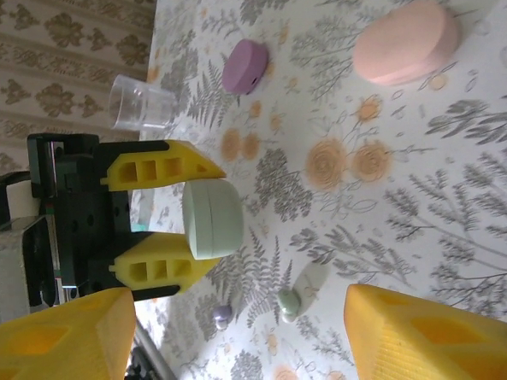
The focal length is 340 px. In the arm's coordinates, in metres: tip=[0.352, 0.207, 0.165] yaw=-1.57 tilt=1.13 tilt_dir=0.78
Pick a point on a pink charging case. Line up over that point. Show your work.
Pink charging case: at (413, 40)
Where the gripper would land: (477, 279)
Gap right in the picture ~ 0.004 m
Gap up in the picture ~ 0.132 m
Picture right, in the arm's axes = (cos(yaw), sin(yaw)) = (cos(-1.57), sin(-1.57)) = (0.001, -1.000)
Picture up, in the arm's axes = (-sin(yaw), cos(yaw)) = (1.000, 0.001)
Move = gap right * picture right + gap up * picture up = 0.004 * (0.001, -1.000) + 0.132 * (1.000, 0.001) = (0.132, -0.004) m
Goal = tip + move = (0.352, 0.207) + (0.132, -0.004) = (0.484, 0.203) m
Length of the move = sqrt(0.132**2 + (-0.004)**2) = 0.132 m
Lined up to begin with (within 0.02 m)? 0.132 >= 0.02, so no
